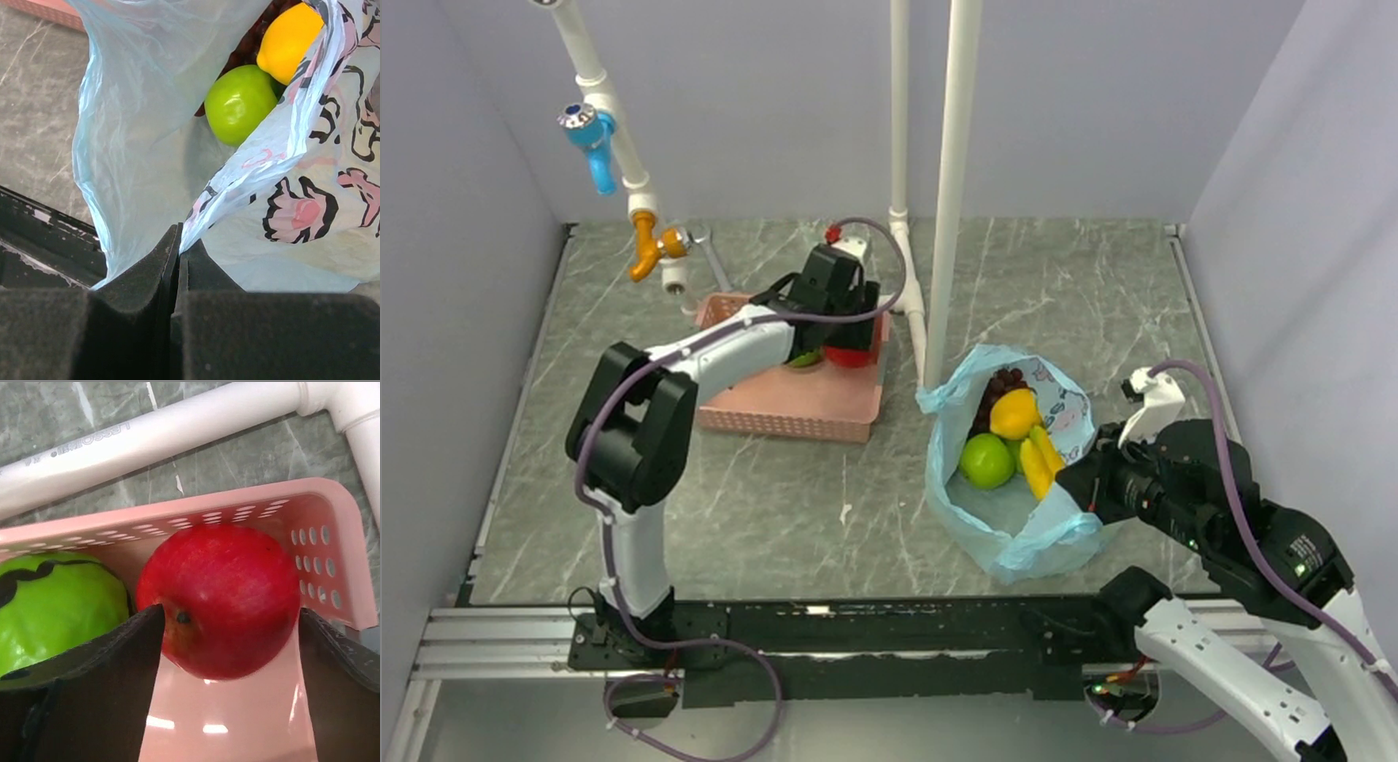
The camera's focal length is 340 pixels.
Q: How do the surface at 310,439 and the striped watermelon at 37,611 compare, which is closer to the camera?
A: striped watermelon at 37,611
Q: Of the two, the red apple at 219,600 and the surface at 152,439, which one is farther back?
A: surface at 152,439
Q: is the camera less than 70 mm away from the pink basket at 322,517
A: No
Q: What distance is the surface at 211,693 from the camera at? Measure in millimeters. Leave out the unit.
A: 222
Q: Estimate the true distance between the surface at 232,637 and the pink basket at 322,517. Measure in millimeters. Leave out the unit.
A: 65
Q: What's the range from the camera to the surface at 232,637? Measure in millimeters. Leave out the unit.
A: 143
